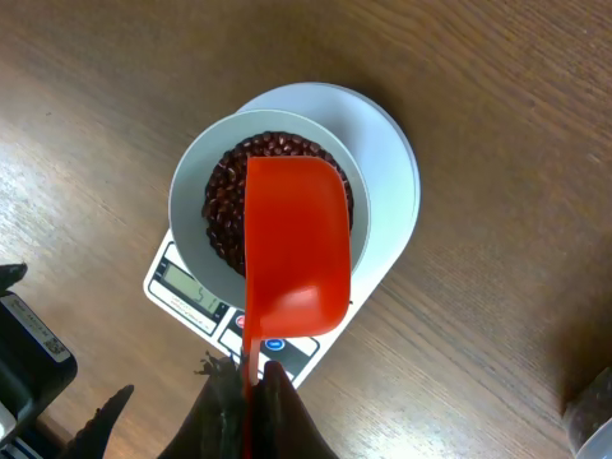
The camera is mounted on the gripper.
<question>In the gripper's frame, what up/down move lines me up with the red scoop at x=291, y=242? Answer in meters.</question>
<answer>You'd move 0.025 m up.</answer>
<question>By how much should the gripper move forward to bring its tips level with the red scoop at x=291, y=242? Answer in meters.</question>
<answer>Estimated 0.020 m.</answer>
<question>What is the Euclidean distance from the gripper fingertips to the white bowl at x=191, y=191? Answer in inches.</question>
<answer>About 7.3 in.</answer>
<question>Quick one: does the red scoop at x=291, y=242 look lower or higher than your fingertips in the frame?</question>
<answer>The red scoop at x=291, y=242 is higher in the frame.</answer>
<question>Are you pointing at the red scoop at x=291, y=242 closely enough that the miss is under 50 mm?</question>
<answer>yes</answer>
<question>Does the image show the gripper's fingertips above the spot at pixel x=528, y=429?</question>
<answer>Yes.</answer>
